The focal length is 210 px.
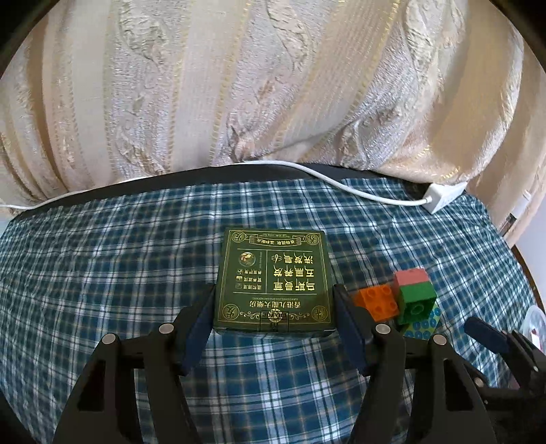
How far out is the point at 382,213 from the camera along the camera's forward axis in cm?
26.4

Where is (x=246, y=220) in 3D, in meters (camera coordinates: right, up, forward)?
(-0.031, 0.012, 0.237)

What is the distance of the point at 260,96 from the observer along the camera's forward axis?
0.223 meters

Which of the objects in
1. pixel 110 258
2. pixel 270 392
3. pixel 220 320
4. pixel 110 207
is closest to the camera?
pixel 220 320

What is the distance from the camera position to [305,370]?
134mm

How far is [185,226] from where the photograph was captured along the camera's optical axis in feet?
0.734

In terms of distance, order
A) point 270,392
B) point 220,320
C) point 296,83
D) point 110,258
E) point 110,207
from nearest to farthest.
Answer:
point 220,320
point 270,392
point 110,258
point 296,83
point 110,207

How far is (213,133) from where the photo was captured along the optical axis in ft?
0.828

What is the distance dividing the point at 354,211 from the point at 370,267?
8.8 centimetres

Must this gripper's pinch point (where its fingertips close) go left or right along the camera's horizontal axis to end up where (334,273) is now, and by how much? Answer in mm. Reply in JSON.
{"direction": "right", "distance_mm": 60}

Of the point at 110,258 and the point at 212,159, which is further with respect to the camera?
the point at 212,159

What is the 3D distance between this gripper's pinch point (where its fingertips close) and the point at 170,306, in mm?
100

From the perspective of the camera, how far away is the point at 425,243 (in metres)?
0.232

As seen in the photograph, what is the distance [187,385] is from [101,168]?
13.07 inches

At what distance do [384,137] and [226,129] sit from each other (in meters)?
0.210

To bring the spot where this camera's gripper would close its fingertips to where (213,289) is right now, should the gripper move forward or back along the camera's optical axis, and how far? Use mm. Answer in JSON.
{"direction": "back", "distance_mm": 22}

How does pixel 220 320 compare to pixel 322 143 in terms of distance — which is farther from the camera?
pixel 322 143

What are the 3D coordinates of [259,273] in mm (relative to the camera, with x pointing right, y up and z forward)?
(-8, -24, 116)

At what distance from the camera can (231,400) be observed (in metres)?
0.114

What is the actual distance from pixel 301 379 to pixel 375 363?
95 mm

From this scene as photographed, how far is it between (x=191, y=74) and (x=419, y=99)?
28.5 cm

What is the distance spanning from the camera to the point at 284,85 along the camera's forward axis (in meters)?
0.217

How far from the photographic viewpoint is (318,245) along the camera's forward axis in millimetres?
129

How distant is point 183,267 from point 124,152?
21.3cm

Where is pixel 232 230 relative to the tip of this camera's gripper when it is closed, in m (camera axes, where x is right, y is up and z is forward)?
(-0.026, 0.035, 0.002)

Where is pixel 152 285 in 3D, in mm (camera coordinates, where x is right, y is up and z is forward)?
(-115, -51, 171)

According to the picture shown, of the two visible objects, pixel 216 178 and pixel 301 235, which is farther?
pixel 216 178
